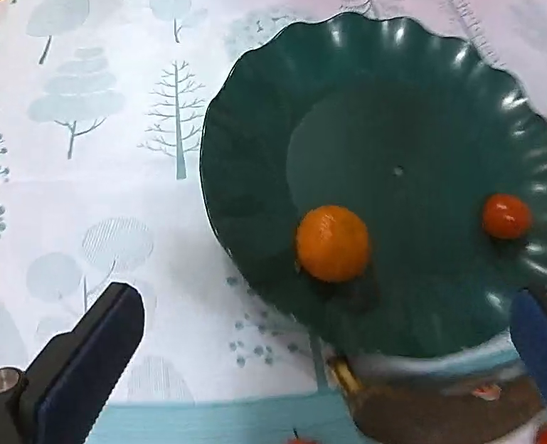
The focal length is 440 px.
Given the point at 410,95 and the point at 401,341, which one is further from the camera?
the point at 410,95

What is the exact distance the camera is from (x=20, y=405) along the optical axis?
0.233ft

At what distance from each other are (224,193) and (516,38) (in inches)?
12.27

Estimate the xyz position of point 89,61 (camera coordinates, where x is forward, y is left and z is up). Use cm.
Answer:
(29.6, 14.2, 11.6)

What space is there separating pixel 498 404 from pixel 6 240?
29.7cm

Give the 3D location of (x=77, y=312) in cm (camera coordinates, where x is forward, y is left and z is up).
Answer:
(22.9, 11.2, -5.3)

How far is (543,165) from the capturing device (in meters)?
0.260

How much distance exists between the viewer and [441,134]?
0.916ft

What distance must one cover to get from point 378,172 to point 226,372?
150 mm

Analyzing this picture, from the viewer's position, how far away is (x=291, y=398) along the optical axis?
0.220 m

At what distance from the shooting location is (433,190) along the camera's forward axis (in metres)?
0.263

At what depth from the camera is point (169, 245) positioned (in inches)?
9.77

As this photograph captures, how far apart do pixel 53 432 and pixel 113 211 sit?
0.639ft

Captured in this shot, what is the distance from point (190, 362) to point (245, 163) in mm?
117

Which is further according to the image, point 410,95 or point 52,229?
point 410,95

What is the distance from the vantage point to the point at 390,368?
0.228m

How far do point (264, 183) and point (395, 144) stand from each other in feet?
0.298

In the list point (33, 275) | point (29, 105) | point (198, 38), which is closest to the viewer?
point (33, 275)

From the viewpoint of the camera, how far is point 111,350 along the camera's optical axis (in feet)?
0.325

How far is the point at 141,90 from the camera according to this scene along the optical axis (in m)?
0.288

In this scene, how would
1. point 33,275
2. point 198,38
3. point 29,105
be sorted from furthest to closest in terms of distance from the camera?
1. point 198,38
2. point 29,105
3. point 33,275

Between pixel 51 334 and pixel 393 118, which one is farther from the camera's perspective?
pixel 393 118

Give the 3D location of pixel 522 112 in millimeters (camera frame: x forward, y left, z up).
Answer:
(274, -181, 77)
